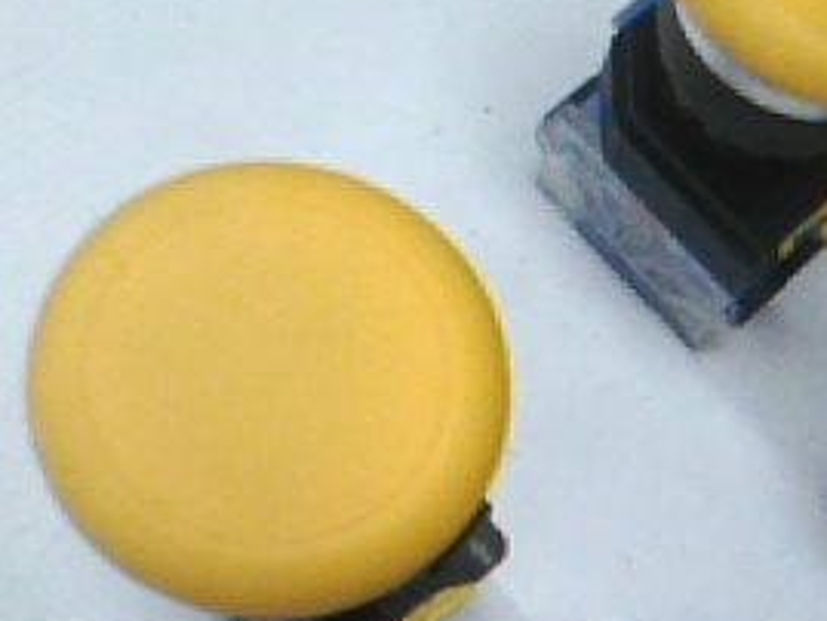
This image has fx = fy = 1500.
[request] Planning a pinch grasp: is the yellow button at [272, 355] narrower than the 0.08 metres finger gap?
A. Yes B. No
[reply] A
